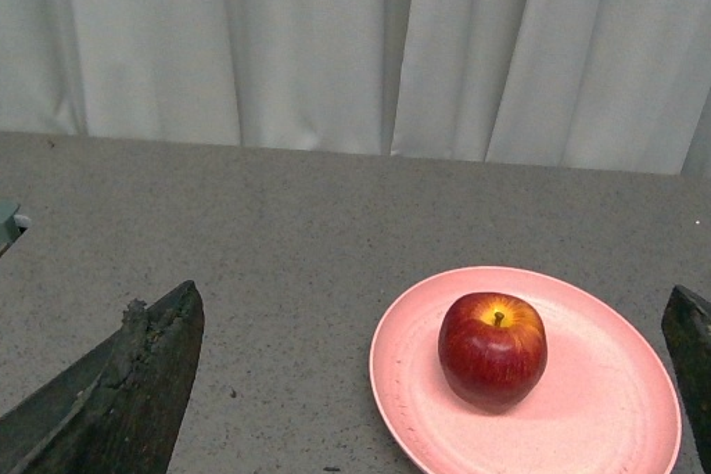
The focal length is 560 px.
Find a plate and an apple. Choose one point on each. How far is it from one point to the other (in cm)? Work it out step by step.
Plate: pixel (586, 448), depth ~ 38.5 cm
Apple: pixel (491, 341), depth ~ 37.5 cm
Offset across the image ~ 10.5 cm
Depth offset = 38.5 - 37.5 = 1.0 cm
Distance = sqrt(offset across the image**2 + depth offset**2) = sqrt(10.5**2 + 1.0**2) = 10.5 cm
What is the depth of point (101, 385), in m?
0.071
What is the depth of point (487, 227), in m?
0.611
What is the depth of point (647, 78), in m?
0.669
